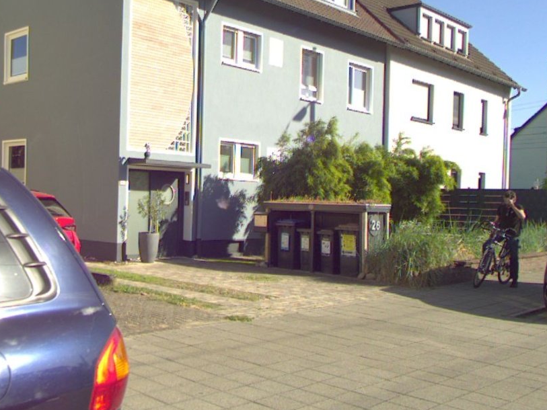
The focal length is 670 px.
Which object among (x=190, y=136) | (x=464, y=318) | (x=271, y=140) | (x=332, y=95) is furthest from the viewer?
(x=332, y=95)

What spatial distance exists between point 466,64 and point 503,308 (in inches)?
744

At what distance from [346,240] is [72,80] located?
24.0ft

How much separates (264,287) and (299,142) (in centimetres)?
924

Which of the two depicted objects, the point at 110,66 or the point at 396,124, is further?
the point at 396,124

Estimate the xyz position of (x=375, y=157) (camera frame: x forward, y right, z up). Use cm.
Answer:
(1839, 253, 118)

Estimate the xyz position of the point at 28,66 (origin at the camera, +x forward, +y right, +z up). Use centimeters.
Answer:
(1675, -639, 353)

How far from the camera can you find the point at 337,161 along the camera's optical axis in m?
17.0

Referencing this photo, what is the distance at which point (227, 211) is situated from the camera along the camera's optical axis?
688 inches

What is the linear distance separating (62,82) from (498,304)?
10.6 m

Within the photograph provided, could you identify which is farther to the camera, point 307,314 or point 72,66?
point 72,66

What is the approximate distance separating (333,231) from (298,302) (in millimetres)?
4671

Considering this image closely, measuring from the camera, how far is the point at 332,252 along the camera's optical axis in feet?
47.5

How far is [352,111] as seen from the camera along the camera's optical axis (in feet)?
72.9

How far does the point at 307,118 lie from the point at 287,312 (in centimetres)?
1191

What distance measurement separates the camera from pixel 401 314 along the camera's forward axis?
9532 millimetres

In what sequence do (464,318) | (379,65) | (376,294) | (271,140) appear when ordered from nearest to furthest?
(464,318) < (376,294) < (271,140) < (379,65)

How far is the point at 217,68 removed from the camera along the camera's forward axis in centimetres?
1702

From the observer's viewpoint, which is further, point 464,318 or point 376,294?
point 376,294

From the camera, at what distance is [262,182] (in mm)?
16857

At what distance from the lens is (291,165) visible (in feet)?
54.0

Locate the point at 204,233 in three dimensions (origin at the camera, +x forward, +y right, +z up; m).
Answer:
(16.82, -1.74, -0.69)

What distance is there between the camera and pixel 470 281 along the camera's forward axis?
44.3 ft
